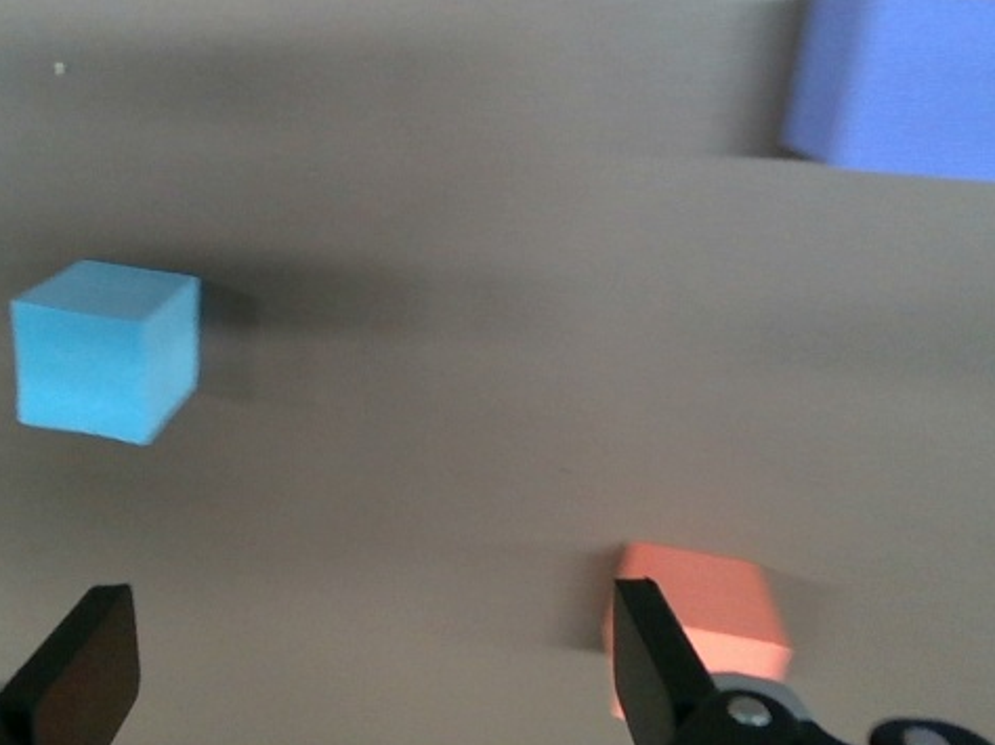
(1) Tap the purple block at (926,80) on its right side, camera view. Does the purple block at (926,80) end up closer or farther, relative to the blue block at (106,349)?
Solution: Closer.
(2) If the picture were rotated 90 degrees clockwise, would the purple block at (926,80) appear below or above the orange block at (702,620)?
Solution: Below.
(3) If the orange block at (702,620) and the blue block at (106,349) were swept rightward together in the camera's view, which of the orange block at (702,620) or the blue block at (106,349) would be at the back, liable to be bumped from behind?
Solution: The blue block.
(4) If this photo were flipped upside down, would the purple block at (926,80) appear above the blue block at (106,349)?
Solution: No.
